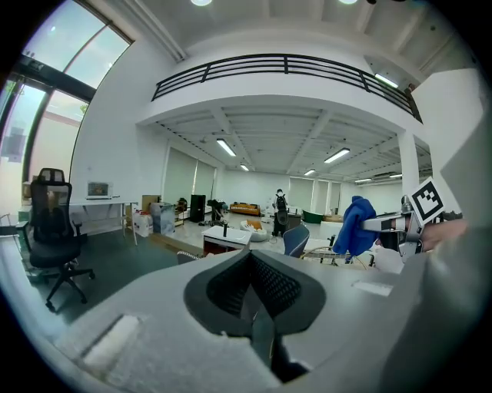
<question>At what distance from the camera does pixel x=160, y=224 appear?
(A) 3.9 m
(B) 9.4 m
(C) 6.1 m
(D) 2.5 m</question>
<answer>D</answer>
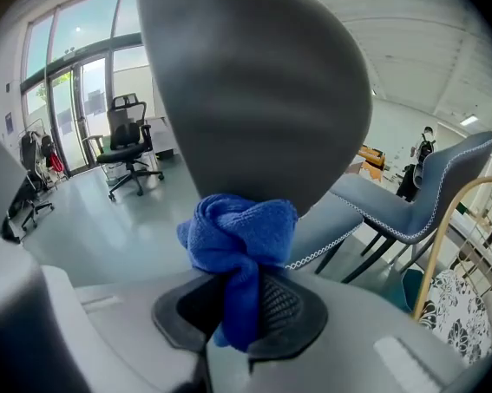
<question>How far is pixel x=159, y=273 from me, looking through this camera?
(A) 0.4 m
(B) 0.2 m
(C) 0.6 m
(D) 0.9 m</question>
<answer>C</answer>
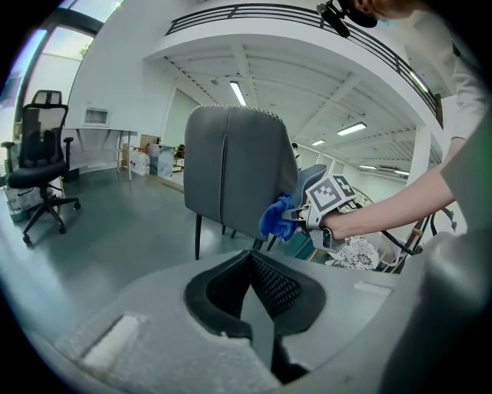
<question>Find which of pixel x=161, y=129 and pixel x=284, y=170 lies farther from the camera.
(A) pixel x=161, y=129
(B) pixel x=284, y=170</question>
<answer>A</answer>
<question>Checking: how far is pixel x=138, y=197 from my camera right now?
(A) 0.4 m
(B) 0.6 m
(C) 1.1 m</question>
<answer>C</answer>
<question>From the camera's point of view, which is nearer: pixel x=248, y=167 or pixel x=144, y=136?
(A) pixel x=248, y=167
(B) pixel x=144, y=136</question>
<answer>A</answer>
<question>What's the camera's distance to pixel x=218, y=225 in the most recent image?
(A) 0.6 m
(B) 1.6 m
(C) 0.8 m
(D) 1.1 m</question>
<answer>D</answer>
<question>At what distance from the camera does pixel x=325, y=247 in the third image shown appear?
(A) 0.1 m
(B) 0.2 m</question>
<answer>B</answer>
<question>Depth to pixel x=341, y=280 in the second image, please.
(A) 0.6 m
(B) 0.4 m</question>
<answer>A</answer>
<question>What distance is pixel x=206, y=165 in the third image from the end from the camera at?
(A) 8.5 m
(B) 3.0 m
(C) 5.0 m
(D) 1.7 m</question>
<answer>C</answer>
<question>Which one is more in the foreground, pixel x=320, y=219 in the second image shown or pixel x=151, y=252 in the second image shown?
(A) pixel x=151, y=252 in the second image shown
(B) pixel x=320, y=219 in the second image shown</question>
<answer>B</answer>
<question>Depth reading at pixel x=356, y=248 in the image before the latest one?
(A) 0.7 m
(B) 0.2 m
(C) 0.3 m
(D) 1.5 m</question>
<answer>A</answer>
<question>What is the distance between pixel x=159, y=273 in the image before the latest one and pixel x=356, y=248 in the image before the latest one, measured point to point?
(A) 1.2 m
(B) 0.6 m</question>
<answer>A</answer>
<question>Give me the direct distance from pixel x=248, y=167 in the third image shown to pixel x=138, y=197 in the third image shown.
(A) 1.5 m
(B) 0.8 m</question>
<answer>A</answer>
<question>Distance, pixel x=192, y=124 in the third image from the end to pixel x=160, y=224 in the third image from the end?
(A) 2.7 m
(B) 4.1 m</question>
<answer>A</answer>
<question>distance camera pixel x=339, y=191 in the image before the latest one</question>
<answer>0.4 m</answer>
